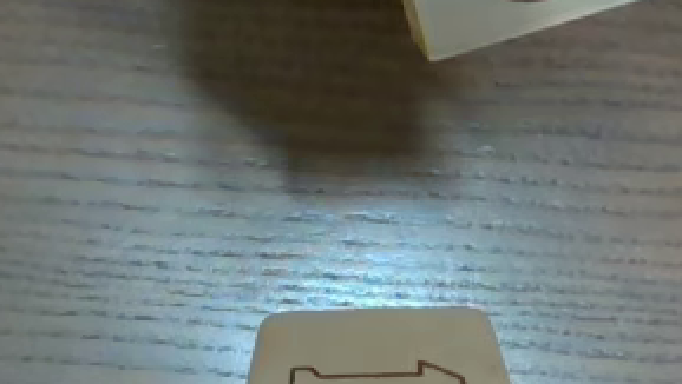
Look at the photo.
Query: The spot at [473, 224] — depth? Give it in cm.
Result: 14.1 cm
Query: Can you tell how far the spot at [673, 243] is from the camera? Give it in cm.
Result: 14.2 cm
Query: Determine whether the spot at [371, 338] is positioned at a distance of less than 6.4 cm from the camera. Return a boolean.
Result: False
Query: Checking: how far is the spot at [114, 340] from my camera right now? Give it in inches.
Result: 5.8 in
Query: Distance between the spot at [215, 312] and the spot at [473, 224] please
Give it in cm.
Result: 5.1 cm
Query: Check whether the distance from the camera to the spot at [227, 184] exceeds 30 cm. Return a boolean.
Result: False
